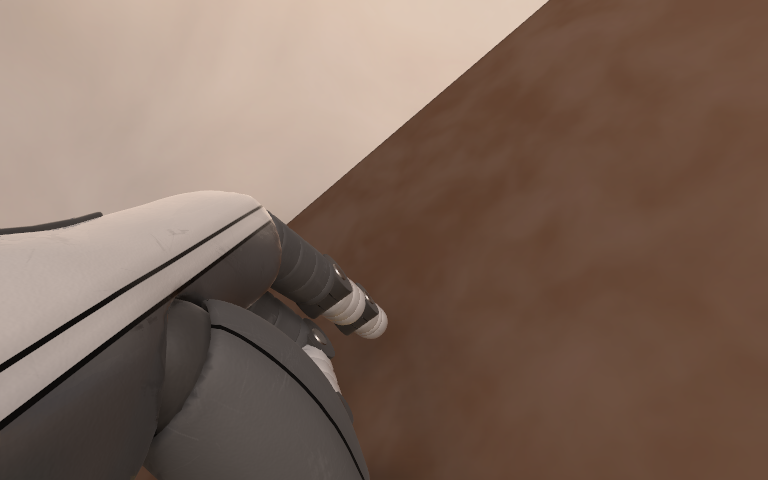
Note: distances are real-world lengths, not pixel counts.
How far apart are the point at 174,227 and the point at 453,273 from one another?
0.155 metres

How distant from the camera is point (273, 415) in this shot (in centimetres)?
8.2

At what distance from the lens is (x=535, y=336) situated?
7.50 inches

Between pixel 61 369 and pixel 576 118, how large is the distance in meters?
0.233

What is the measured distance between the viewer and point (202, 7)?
94.9 cm

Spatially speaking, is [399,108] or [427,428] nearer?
[427,428]

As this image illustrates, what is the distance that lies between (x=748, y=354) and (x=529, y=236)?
9.0 cm

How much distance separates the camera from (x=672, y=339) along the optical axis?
16.1 cm

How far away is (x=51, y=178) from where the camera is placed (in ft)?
3.435

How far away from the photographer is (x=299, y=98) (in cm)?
108.4

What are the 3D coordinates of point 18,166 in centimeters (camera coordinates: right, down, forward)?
(-69.8, -14.0, 101.9)

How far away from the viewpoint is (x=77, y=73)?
3.140ft

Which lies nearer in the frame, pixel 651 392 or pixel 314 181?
pixel 651 392

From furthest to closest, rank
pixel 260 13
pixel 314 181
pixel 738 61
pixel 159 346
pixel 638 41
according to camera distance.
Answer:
pixel 314 181 > pixel 260 13 > pixel 638 41 > pixel 738 61 > pixel 159 346

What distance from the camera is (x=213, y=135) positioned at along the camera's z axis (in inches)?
42.56

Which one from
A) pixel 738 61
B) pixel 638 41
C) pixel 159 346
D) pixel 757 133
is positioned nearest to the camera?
pixel 159 346

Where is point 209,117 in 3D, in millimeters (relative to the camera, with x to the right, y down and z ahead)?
(-346, -243, 1059)

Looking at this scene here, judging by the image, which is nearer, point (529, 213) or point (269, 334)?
point (269, 334)

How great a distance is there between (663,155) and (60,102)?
3.493ft

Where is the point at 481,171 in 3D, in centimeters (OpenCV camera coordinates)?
(4.8, -3.4, 26.3)

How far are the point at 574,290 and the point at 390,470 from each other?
0.307 feet

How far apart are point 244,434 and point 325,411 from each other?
15 millimetres

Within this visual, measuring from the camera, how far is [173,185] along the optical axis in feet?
3.668
